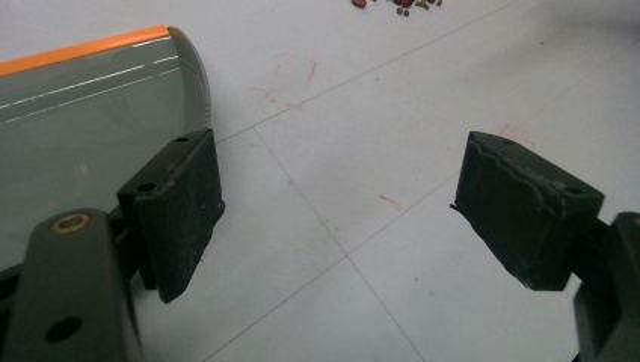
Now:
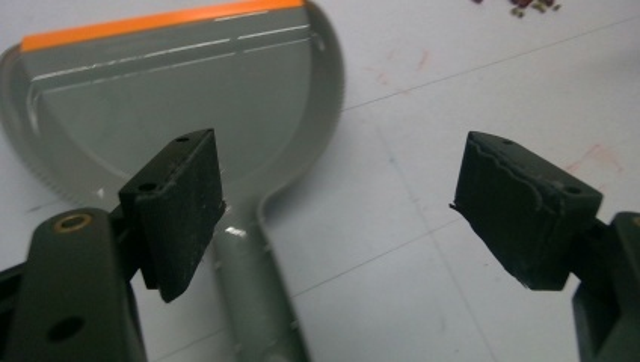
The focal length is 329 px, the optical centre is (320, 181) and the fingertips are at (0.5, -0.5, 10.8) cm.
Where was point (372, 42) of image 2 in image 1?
[253, 62]
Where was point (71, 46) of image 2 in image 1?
out of view
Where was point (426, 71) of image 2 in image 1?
[317, 81]
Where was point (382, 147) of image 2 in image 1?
[278, 169]
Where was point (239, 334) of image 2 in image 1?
out of view
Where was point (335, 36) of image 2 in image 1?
[200, 64]
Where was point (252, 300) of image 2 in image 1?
out of view
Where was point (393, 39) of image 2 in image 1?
[276, 55]
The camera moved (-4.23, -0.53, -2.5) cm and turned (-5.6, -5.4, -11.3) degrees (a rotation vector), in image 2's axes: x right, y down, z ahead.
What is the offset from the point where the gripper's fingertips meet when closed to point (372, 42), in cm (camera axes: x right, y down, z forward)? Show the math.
In image 1: (253, 62)
Lens distortion: small
Without the rotation = (253, 62) rotated by (5.6, 5.4, 11.3) degrees = (311, 18)
Disparity in x = 311 - 372 = -61 px
Pixels from centre = 311 - 320 = -9 px
Depth = (focal length * move right - pixels from centre * move ahead) / disparity = (329 * (-4.23) - (-9) * (-2.5)) / (-61) = (-1391.67 - 22.5) / (-61) = -1414.17 / (-61) = 23.2 cm
Right of the camera = (x - centre x) * depth / focal length = (372 - 320) * 23.2 / 329 = 3.7 cm
Down from the camera = (y - centre y) * depth / focal length = (42 - 181) * 23.2 / 329 = -9.8 cm
From the fingertips = (right, down, depth) - fingertips = (3.7, -9.8, 23.2) - (0.5, -0.5, 10.8) = (3.2, -9.3, 12.4) cm
Between the fingers? no
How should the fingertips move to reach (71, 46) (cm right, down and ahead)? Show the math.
In image 1: out of view, so can't triangulate
Depth by eye ≈ 18.6 cm
Right of the camera ≈ -14.2 cm
Down from the camera ≈ -7.8 cm
From the fingertips = (right, down, depth) - fingertips = (-14.2, -7.8, 18.6) - (0.5, -0.5, 10.8) = (-14.7, -7.3, 7.8) cm
Between the fingers? no
